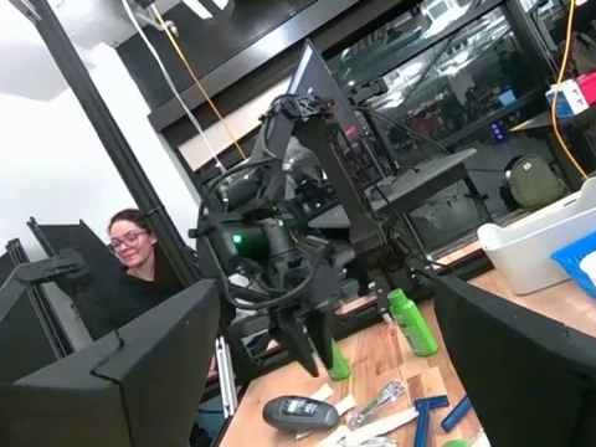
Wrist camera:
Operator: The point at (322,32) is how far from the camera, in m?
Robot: 3.461
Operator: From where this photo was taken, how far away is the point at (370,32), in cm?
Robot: 355.4
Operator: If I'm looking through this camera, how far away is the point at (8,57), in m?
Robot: 2.797
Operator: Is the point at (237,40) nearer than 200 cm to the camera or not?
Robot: No.
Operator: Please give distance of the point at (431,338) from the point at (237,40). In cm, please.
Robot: 349.1
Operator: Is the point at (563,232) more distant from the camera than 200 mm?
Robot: Yes.
